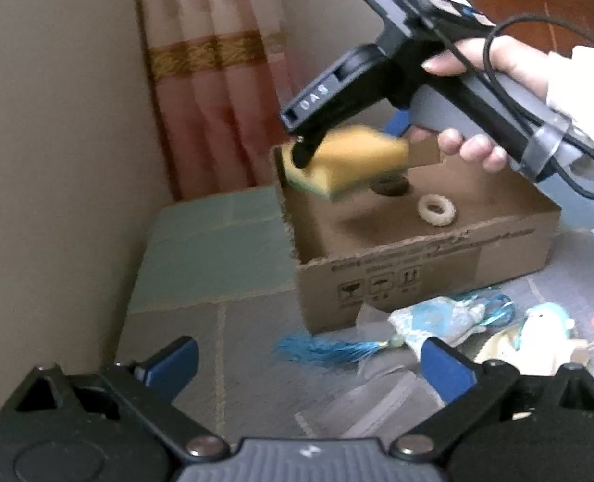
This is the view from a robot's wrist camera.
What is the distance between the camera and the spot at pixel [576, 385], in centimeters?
6.6 centimeters
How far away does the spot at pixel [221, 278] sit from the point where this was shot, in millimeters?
366 millimeters
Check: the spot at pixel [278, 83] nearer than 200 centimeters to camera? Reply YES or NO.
YES
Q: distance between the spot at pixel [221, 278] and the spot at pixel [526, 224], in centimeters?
30.0 centimeters
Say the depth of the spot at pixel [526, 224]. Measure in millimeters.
263 millimeters
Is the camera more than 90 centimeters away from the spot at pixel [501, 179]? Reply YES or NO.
NO
